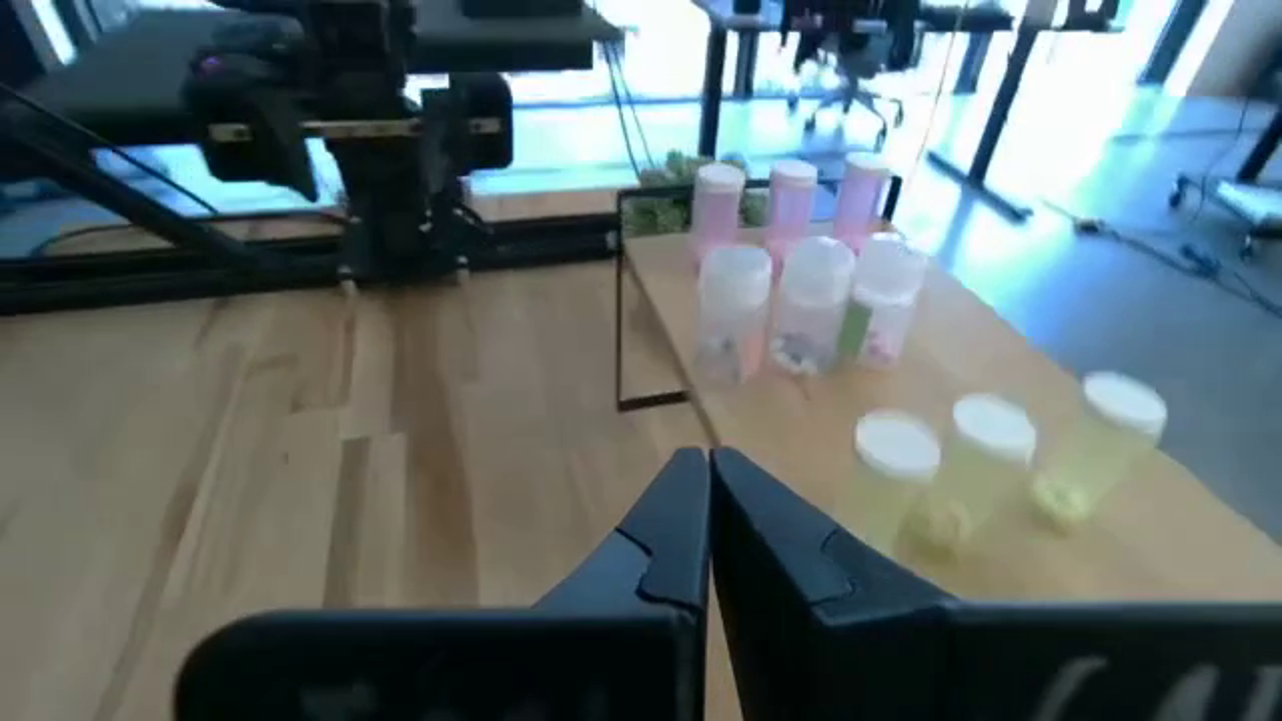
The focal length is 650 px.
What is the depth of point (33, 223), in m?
0.67
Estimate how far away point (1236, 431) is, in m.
1.75
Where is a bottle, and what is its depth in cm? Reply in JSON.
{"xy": [736, 269], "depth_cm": 28.3}
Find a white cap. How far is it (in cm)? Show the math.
Location: (896, 447)
Edge pixels: (858, 425), (939, 465)
Apparent size = √((939 − 858)² + (465 − 425)²) = 90 px
Actual size ≈ 2.6 cm
Distance from the camera = focal length × actual size ÷ apparent size = 650 × 2.6 ÷ 90 = 18.8 cm
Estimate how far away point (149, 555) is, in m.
0.39
